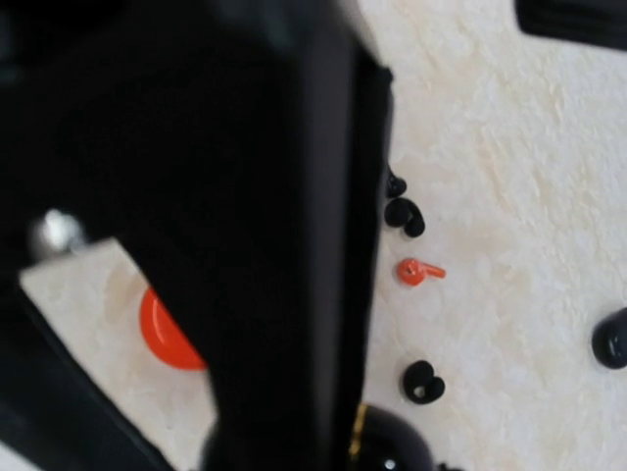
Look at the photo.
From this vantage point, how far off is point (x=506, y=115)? Its depth is about 376 mm.
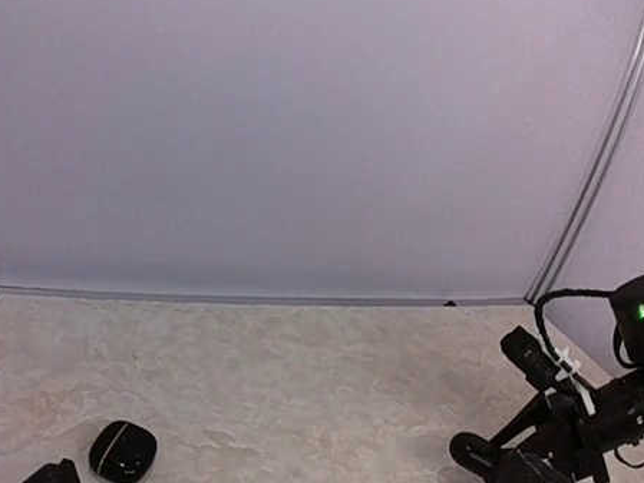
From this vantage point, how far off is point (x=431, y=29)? Its depth is about 577 mm.
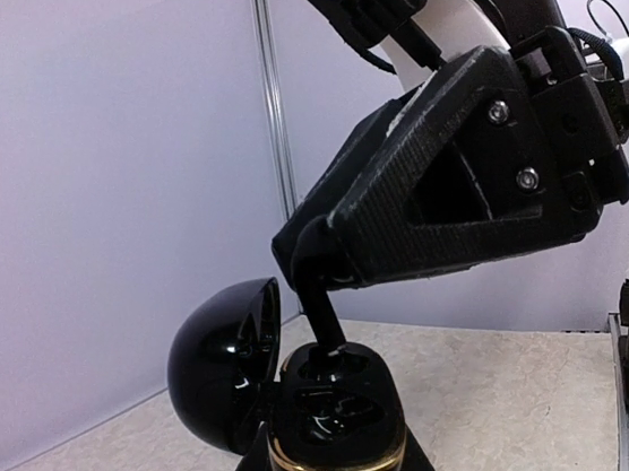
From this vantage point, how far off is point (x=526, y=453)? Its depth is about 362 mm.
